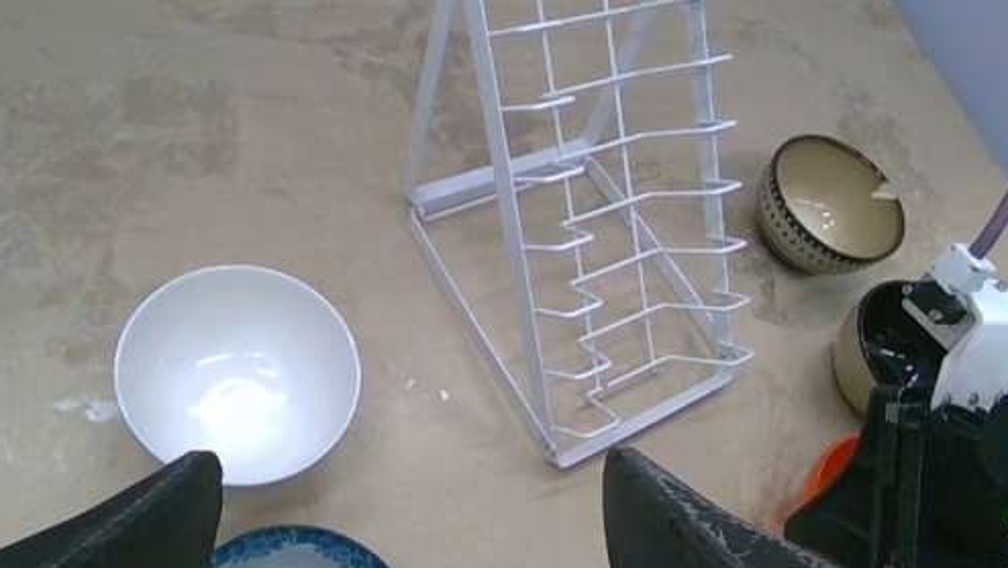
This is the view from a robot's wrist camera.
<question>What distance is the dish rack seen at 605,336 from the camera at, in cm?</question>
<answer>54.2 centimetres.</answer>
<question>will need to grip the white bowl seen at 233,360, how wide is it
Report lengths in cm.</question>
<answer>11.7 centimetres.</answer>
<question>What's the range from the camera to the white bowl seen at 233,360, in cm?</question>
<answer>42.3 centimetres.</answer>
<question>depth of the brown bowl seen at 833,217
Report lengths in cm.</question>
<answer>62.4 centimetres.</answer>
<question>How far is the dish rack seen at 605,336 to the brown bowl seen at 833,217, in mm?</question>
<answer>233 millimetres.</answer>
